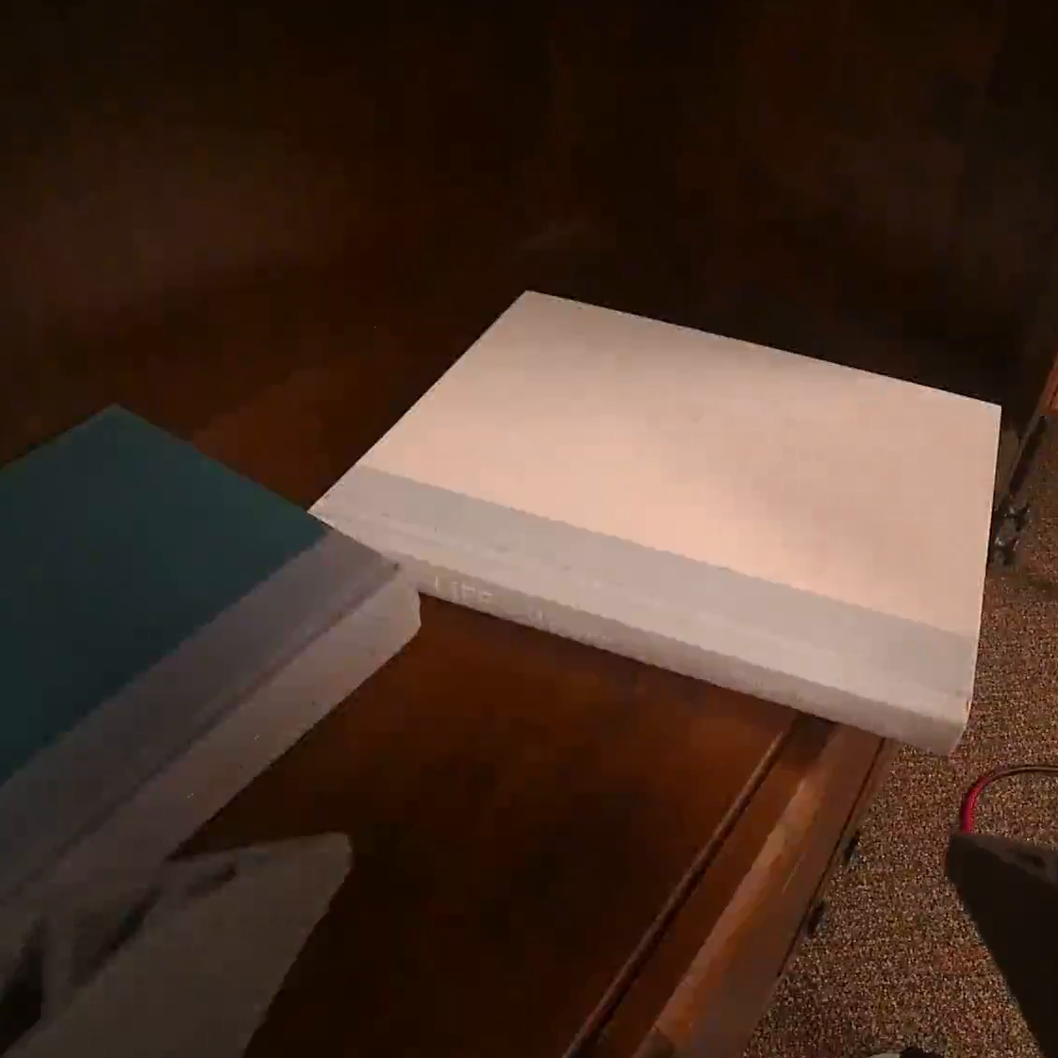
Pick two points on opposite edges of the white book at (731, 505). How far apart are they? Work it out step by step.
Physical size ≈ 23.6 cm
Opposite edges: (413, 408), (982, 583)
Size in the image = √((982 − 413)² + (583 − 408)²) = 595 px
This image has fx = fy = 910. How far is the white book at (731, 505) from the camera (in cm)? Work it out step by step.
Depth = focal length × physical size / size in the image = 910 × 23.6 / 595 = 36.1 cm
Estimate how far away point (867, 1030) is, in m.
0.975
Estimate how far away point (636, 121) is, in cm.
49.4
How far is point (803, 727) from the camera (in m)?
0.310
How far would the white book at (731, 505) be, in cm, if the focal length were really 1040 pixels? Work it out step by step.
Depth = focal length × physical size / size in the image = 1040 × 23.6 / 595 = 41.3 cm
